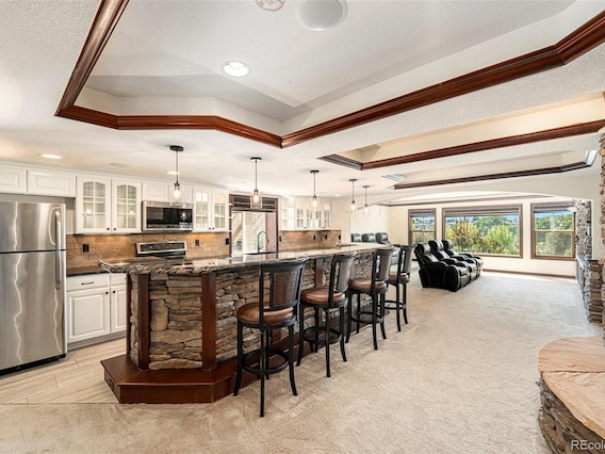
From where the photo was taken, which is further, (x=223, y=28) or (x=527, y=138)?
(x=527, y=138)

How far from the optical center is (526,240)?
8645 mm

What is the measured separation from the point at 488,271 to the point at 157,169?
31.8ft

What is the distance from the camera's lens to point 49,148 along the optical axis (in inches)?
114

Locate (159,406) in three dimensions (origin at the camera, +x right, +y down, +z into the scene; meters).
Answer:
(-1.16, 1.46, 2.36)

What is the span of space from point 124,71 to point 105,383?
9.01 feet

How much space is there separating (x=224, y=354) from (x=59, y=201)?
3154 mm

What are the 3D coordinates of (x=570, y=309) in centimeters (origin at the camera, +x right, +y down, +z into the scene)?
(456, 140, 504)

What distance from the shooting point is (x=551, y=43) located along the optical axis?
1545mm

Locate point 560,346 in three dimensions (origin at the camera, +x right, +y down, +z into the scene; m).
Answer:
(2.10, 0.97, 2.40)

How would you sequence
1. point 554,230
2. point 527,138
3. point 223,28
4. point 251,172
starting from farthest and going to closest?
point 554,230 → point 251,172 → point 527,138 → point 223,28

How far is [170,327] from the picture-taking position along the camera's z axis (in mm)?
2620

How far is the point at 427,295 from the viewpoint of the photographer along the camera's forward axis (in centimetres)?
615

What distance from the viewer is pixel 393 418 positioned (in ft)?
7.26

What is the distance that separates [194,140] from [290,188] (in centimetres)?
330

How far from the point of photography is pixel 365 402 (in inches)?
94.7

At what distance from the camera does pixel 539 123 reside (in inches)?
123

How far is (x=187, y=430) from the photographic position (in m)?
2.07

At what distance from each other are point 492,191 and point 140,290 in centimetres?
699

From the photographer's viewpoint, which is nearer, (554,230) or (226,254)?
(226,254)

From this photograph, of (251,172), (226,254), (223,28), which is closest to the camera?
(223,28)

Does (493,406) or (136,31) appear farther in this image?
(493,406)

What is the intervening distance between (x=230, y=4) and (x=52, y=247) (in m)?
3.37
